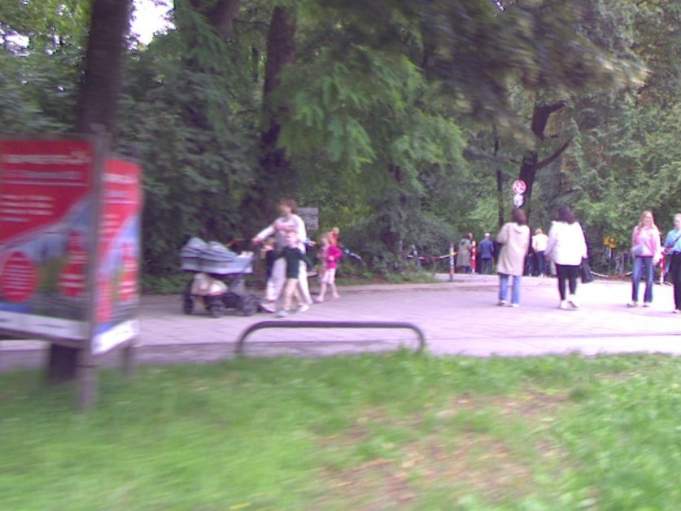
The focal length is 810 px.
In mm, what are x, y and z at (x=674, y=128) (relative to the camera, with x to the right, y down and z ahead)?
(11854, -4344, 28422)

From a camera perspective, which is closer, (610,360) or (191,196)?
(610,360)

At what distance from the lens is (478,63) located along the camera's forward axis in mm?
5659

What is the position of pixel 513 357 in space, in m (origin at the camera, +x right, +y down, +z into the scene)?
(1.62, 0.91, 7.57)

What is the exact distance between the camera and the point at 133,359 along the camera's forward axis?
6793mm

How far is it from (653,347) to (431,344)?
8.31 feet

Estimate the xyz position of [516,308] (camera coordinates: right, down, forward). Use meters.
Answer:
(2.85, 0.83, 13.08)

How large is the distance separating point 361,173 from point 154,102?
372cm

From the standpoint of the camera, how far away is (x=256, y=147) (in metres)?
15.3

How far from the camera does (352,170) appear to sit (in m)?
13.8

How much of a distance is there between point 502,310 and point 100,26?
8.89m

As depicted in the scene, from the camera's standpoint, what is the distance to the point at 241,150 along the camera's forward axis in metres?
13.0

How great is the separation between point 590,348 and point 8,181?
636 centimetres

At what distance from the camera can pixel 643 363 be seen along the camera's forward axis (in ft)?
25.5

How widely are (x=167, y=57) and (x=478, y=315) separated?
20.5 ft

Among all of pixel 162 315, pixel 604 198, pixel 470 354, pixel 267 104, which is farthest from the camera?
pixel 604 198

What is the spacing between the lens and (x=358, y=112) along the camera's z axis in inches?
583

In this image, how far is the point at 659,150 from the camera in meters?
26.4

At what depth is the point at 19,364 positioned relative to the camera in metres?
6.32

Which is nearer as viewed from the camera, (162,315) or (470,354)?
(470,354)

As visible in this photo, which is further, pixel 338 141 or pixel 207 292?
pixel 338 141

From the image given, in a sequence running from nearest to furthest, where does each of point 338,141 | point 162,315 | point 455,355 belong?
1. point 455,355
2. point 162,315
3. point 338,141

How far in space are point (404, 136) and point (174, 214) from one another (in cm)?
392
